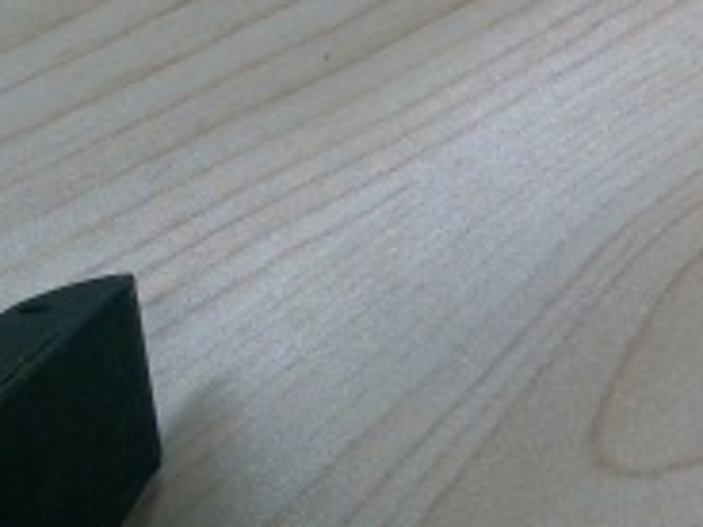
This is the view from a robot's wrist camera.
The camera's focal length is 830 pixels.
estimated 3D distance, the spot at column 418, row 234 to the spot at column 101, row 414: 51 millimeters
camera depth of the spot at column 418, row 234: 117 millimeters
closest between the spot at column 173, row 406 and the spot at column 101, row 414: The spot at column 101, row 414
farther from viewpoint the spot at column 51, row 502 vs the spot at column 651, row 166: The spot at column 651, row 166
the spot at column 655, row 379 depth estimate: 103 millimeters
